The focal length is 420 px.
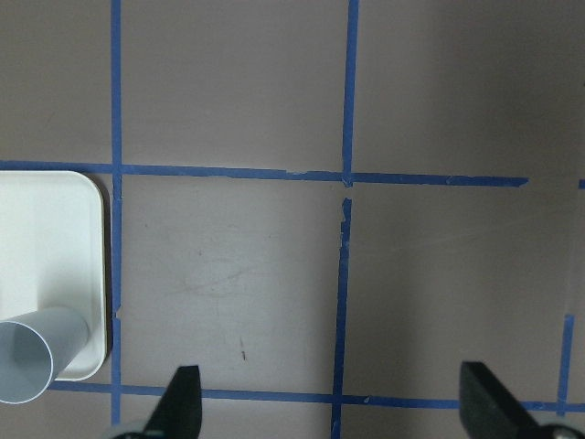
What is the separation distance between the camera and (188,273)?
1.477 ft

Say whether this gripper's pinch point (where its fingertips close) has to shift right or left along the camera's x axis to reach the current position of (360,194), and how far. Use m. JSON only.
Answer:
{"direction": "right", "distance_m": 0.056}

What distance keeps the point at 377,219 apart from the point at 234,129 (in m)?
0.175

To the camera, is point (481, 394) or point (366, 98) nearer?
point (481, 394)

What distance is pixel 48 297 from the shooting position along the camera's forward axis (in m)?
0.452

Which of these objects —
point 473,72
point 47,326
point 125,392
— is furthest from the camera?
point 125,392

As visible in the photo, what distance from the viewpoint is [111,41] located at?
43.0 centimetres

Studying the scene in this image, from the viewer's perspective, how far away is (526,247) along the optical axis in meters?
0.441

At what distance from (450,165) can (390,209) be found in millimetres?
75

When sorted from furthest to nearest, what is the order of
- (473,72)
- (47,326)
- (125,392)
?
(125,392) > (473,72) > (47,326)

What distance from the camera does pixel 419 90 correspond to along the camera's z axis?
42.9cm

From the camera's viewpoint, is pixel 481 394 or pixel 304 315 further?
pixel 304 315

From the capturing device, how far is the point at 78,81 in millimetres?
434

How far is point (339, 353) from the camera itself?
1.492 ft

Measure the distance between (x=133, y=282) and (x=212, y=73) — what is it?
0.765 feet

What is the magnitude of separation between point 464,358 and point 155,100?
0.423 meters

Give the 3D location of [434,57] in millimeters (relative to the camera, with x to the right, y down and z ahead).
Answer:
(140, -165, 426)

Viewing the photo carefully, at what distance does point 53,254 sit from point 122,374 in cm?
14.8

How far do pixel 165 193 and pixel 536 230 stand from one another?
38.7cm

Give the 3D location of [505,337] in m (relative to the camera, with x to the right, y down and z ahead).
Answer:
(0.223, 0.123, 0.450)

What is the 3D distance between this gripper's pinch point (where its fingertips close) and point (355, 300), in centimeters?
29.5

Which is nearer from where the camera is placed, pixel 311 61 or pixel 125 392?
pixel 311 61

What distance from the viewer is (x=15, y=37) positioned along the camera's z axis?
0.431m

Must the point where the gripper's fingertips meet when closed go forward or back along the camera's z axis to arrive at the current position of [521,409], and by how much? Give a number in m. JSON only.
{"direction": "back", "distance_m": 0.046}

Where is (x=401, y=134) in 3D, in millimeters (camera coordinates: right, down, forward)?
(109, -88, 433)

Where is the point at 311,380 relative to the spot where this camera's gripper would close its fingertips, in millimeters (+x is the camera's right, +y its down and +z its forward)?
(5, 114, 297)

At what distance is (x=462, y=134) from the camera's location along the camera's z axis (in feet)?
1.417
